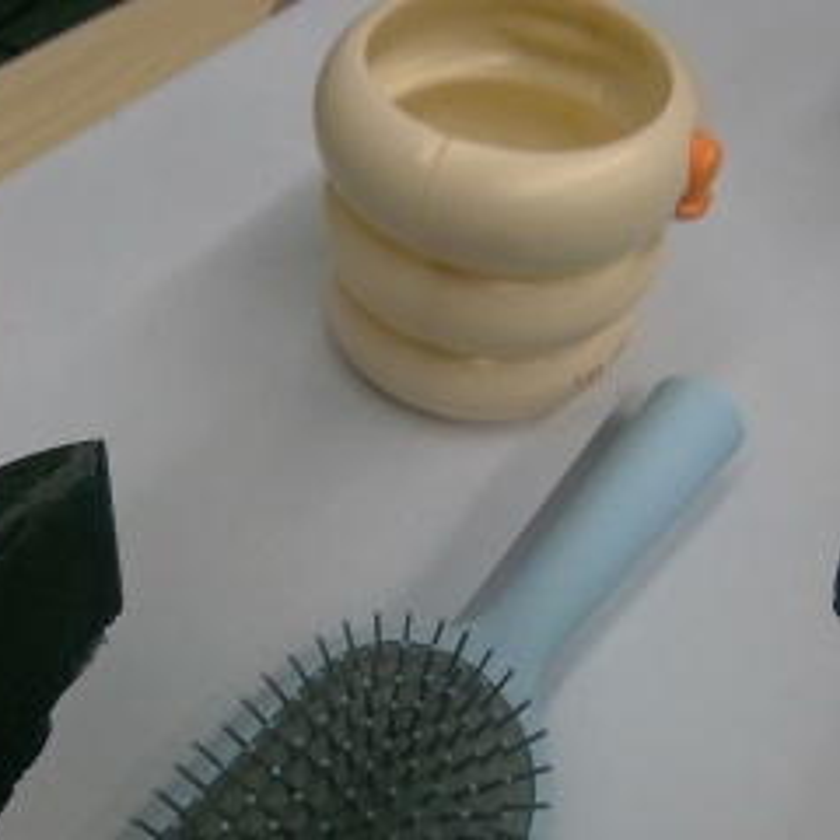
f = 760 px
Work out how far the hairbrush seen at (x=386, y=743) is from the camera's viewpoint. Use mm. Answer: Roughly 167mm.
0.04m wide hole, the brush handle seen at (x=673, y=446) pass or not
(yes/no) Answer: Yes.
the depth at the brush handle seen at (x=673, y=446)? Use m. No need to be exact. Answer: Roughly 0.22m.
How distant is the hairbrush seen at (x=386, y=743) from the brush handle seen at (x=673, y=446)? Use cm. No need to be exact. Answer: Roughly 11cm.
